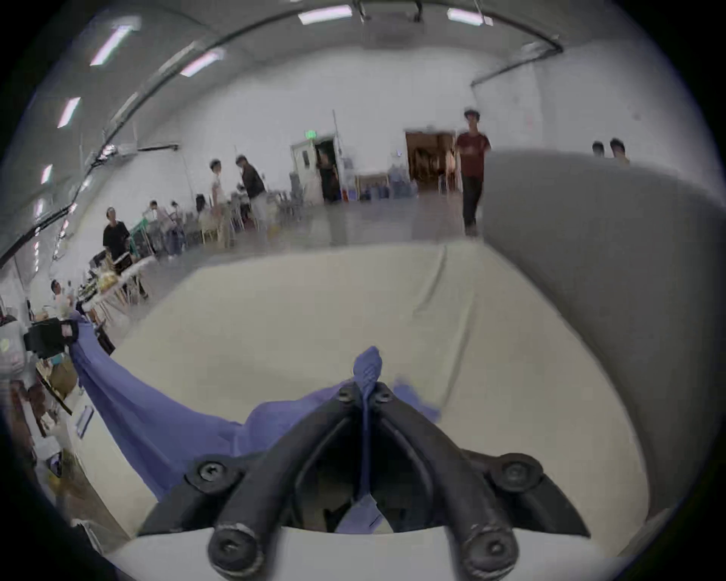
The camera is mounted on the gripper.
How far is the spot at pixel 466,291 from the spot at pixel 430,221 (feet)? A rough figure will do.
11

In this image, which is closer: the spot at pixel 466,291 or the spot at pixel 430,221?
spot at pixel 466,291

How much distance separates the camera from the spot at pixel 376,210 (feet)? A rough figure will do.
15

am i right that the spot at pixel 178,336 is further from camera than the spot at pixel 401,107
Nope

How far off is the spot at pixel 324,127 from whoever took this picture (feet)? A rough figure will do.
17

